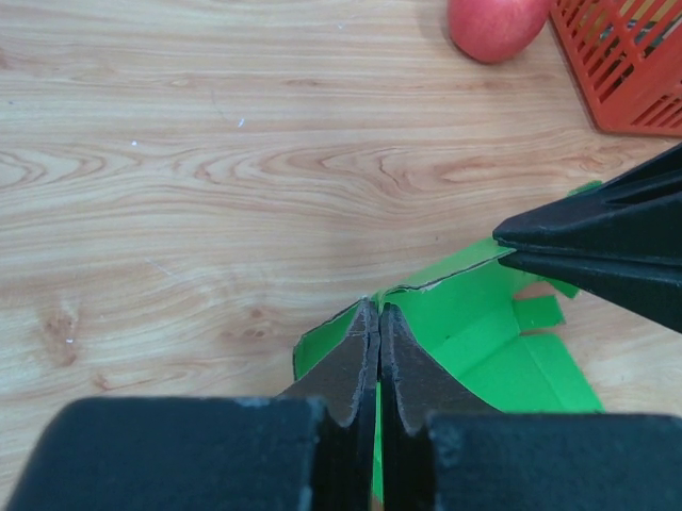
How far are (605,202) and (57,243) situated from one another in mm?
257

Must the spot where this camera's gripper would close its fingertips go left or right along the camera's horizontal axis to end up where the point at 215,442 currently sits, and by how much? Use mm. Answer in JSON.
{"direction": "left", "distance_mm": 21}

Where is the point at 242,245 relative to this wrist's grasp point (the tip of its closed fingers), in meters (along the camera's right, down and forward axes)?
(-0.068, -0.025, 0.120)

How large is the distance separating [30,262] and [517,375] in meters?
0.265

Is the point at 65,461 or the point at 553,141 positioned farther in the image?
the point at 553,141

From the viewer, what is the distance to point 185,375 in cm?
23.4

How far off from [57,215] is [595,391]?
0.324 metres

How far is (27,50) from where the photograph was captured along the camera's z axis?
0.296 metres

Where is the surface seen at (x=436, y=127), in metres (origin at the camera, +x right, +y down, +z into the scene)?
(0.071, -0.095, 0.336)

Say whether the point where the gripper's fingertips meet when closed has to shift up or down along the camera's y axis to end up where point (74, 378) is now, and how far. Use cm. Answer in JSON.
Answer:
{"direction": "down", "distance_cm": 3.9}

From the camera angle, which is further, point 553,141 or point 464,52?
point 464,52

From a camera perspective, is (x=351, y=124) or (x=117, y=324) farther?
(x=351, y=124)

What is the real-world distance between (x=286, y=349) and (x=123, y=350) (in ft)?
0.257

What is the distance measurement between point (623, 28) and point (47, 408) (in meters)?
0.433

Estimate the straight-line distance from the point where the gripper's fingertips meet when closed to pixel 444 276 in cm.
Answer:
2.5

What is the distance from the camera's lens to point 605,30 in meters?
0.351

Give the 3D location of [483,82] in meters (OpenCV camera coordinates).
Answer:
(0.117, -0.142, 0.368)

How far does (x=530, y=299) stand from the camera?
26.8cm

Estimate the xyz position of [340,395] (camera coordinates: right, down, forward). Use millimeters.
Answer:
(0, 24, 78)

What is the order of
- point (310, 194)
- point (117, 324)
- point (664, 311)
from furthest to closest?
1. point (310, 194)
2. point (117, 324)
3. point (664, 311)

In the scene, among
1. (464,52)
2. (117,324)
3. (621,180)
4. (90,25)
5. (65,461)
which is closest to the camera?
(65,461)

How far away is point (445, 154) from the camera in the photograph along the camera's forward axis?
12.87 inches

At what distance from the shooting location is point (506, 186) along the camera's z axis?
32.5 centimetres

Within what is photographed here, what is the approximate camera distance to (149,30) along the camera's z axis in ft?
1.056

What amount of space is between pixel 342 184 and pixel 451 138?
0.096 meters

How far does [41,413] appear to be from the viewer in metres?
0.216

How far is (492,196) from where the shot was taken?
31.9cm
